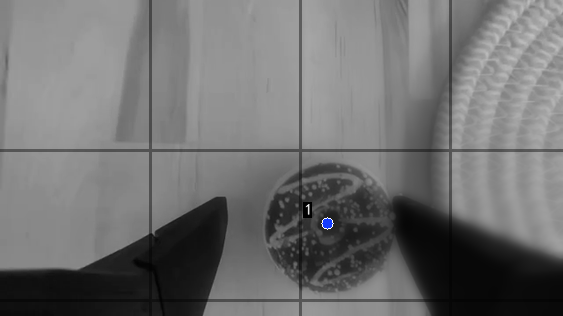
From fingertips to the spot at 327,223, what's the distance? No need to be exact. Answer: 0.01 metres
